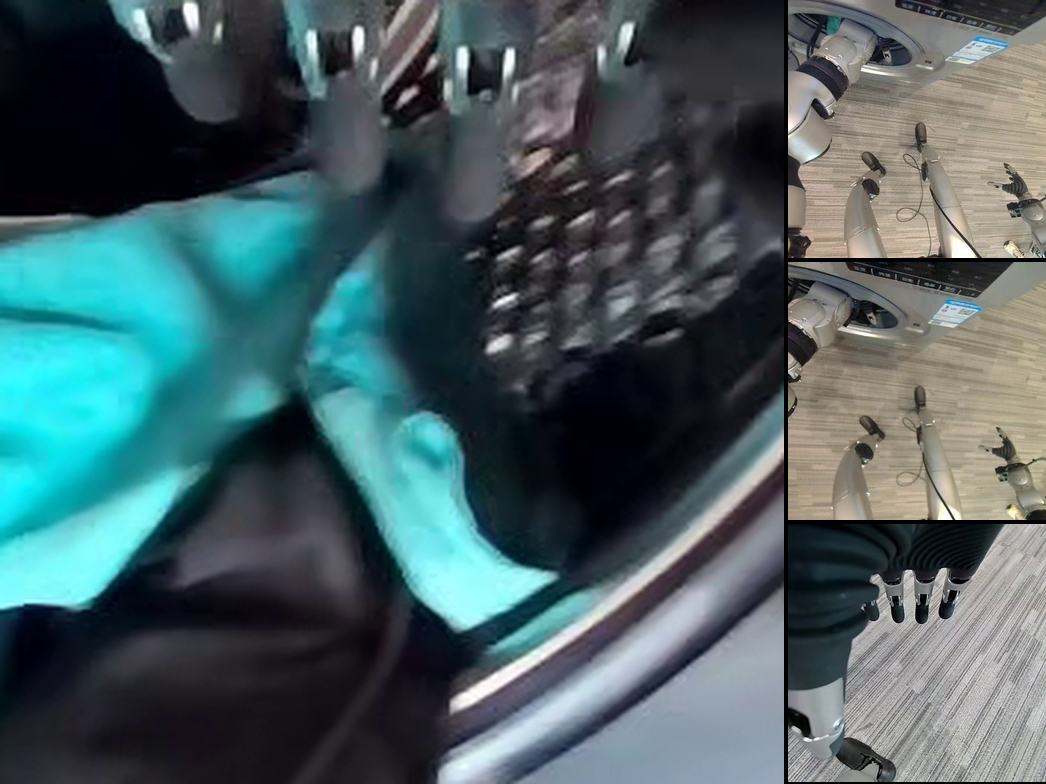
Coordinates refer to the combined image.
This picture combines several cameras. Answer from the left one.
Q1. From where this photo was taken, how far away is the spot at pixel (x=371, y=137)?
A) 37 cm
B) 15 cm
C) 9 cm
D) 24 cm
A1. B)

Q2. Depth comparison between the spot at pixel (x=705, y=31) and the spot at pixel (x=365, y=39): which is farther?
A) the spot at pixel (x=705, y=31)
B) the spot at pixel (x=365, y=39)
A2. B)

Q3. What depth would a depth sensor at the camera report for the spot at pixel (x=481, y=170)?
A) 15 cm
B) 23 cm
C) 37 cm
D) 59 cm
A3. A)

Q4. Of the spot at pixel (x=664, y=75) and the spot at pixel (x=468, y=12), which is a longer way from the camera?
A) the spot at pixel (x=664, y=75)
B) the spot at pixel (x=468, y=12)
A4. B)

